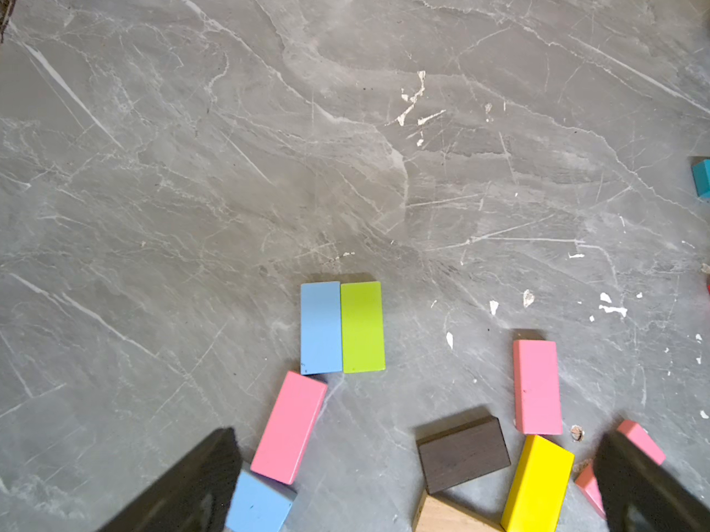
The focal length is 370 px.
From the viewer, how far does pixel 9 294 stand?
1.018 feet

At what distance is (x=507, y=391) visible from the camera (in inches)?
10.68

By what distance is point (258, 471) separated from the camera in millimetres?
258

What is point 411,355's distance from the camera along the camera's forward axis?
282mm

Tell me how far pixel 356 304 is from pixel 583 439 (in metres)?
0.194

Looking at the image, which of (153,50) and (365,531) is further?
(153,50)

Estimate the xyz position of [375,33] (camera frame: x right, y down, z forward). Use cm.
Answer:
(2.2, -21.4, 35.0)

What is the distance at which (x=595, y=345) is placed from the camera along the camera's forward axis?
0.896ft

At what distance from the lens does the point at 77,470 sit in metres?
0.280

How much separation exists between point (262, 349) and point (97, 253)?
0.476 ft

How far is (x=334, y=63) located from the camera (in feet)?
1.129

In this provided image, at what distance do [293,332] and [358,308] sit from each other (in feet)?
0.174

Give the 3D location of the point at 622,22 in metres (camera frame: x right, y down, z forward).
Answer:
(0.286, -0.244, 0.342)

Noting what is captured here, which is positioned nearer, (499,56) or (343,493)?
(343,493)

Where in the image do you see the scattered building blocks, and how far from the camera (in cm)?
[537, 493], 24.1 cm

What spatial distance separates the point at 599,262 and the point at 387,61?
0.848 feet

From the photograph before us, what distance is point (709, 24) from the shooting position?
1.102ft

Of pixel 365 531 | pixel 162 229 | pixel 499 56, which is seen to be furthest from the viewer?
pixel 499 56
